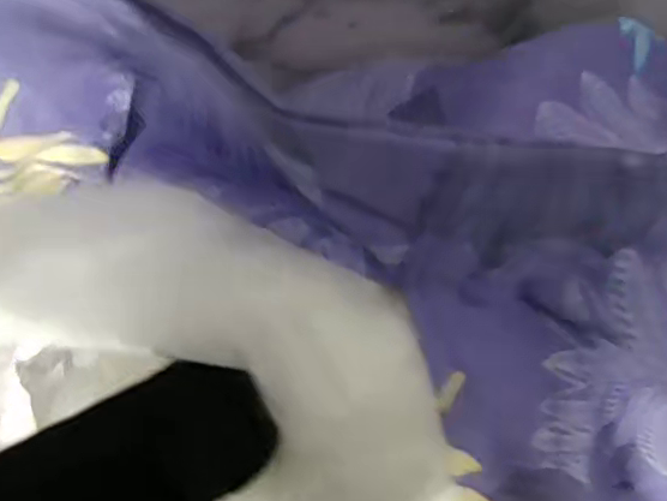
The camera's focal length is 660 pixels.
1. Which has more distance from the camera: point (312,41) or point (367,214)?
point (312,41)
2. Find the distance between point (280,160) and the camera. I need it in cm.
12.1
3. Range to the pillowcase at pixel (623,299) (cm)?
12.0
